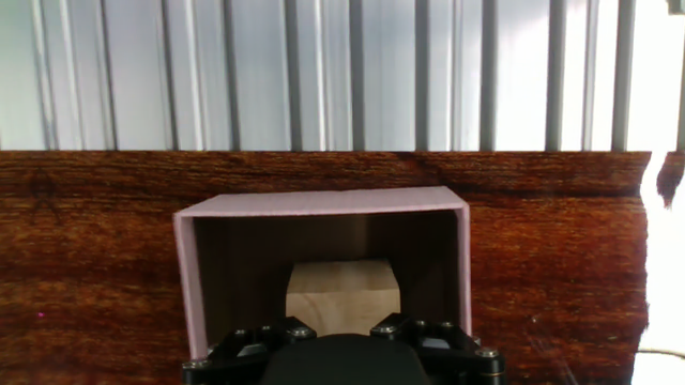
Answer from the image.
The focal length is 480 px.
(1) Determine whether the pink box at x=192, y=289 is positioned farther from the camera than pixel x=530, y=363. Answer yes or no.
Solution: No
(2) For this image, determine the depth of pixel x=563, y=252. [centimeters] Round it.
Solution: 31 cm
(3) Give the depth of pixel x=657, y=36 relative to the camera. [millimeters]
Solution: 290 mm
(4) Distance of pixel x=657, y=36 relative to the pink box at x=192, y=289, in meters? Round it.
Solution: 0.31 m
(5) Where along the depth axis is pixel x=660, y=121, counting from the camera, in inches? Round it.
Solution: 12 in
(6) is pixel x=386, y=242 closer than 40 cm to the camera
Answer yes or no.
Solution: Yes
